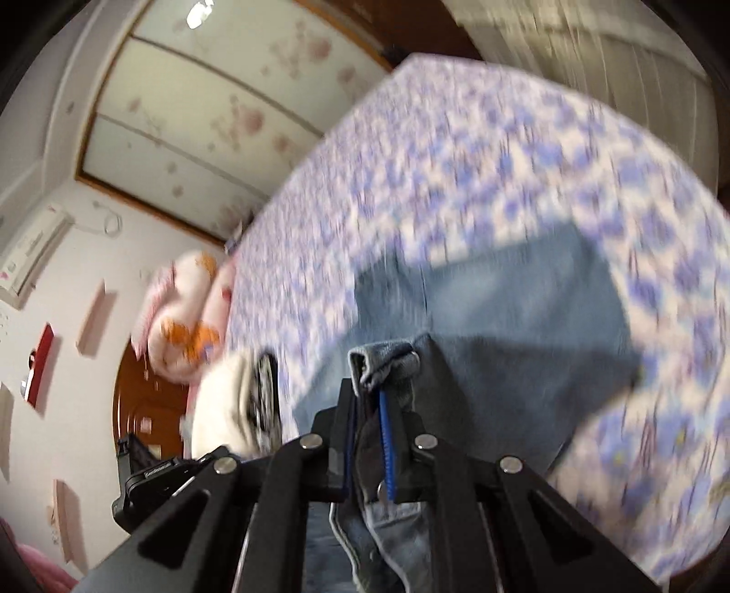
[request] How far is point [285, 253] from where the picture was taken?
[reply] 97.4 centimeters
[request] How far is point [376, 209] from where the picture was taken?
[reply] 62.9 centimeters
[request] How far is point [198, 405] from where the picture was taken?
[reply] 69.1 centimeters
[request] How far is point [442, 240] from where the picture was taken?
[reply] 44.5 centimeters
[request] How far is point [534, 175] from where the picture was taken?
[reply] 34.0 centimeters
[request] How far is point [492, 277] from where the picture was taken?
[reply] 35.2 centimeters
